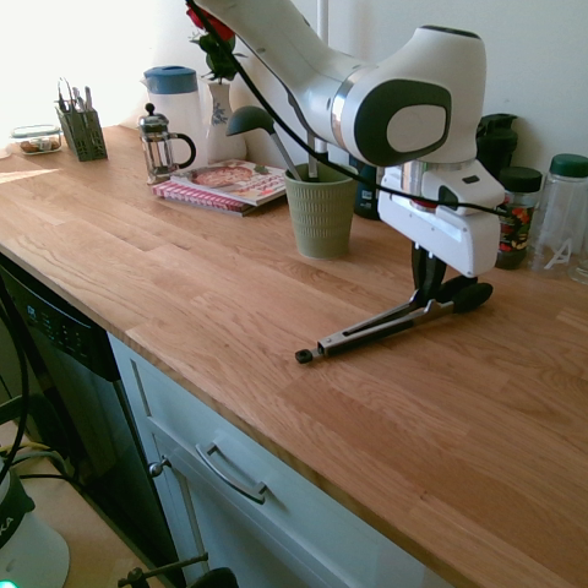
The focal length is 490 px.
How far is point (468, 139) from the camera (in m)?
0.54
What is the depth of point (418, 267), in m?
0.67
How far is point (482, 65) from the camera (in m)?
0.50
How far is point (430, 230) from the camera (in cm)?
60.7
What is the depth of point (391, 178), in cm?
64.8
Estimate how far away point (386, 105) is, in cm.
45.5
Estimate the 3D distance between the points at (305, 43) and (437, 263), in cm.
30.5
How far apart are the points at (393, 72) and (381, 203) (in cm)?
23.7
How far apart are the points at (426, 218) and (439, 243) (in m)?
0.04
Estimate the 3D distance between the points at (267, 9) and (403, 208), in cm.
28.4
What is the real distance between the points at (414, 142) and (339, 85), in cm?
9.7
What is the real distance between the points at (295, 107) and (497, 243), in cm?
28.1
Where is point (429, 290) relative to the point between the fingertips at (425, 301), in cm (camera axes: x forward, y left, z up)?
-3.0, 0.0, 1.6
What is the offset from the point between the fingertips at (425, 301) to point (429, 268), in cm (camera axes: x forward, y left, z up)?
-5.2, 0.3, 4.5
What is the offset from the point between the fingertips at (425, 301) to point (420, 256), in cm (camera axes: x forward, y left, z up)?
-4.3, 1.4, 6.2
